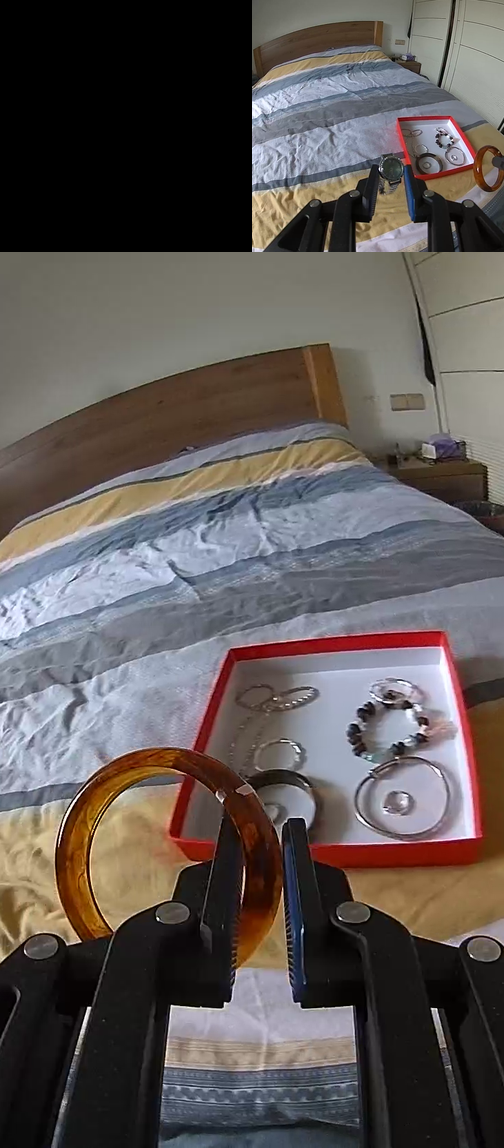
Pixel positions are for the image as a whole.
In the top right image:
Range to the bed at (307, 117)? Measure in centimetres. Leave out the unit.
48.5
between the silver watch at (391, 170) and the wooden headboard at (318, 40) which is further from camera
wooden headboard
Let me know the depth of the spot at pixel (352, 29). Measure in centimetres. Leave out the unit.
140.0
